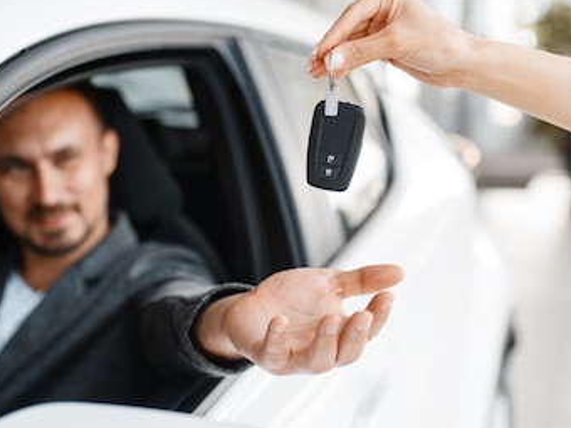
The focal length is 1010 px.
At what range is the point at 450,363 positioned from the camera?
170cm

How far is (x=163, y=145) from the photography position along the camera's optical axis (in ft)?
6.93

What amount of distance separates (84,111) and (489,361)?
3.02 feet

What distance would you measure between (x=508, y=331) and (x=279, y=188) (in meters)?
0.95

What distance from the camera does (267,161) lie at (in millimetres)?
1549

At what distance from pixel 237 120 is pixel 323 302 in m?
0.61

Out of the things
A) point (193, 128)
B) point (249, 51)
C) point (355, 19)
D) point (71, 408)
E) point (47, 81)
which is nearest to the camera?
point (71, 408)

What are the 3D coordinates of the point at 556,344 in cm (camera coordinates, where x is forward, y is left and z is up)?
(440, -118, -57)

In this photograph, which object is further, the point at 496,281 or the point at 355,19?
the point at 496,281

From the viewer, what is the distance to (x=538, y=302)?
5.13 metres

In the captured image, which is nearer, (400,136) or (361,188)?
(361,188)

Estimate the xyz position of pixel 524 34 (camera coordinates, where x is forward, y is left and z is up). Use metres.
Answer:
(11.57, -2.76, 2.07)

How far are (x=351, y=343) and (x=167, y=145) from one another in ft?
4.09

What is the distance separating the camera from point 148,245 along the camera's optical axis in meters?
1.56

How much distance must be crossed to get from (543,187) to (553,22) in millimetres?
1679

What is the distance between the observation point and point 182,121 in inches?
83.1

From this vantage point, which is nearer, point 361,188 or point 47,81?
point 47,81

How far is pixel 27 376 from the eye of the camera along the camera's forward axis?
1.35 metres

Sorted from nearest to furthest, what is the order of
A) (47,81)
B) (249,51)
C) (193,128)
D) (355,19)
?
1. (355,19)
2. (47,81)
3. (249,51)
4. (193,128)

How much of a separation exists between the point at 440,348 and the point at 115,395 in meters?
0.56

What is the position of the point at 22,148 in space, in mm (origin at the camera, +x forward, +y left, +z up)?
(1624, 424, 106)

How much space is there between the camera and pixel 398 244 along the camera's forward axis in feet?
5.35

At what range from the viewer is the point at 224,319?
43.9 inches
